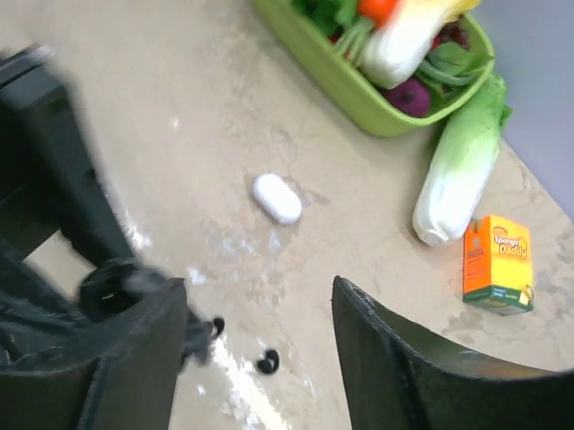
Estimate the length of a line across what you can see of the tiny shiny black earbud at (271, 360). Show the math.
True size ≈ 2.6 cm
Edges: (262, 372), (277, 353)
Size in the image = √((277 − 262)² + (372 − 353)²) = 24 px
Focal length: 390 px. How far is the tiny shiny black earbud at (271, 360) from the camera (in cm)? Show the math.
Distance = focal length × true size ÷ size in the image = 390 × 2.6 ÷ 24 = 42.2 cm
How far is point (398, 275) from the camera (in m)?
0.51
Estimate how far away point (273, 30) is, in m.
0.55
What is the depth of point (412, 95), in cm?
52.2
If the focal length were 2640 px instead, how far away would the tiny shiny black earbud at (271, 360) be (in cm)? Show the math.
Distance = focal length × true size ÷ size in the image = 2640 × 2.6 ÷ 24 = 286.0 cm
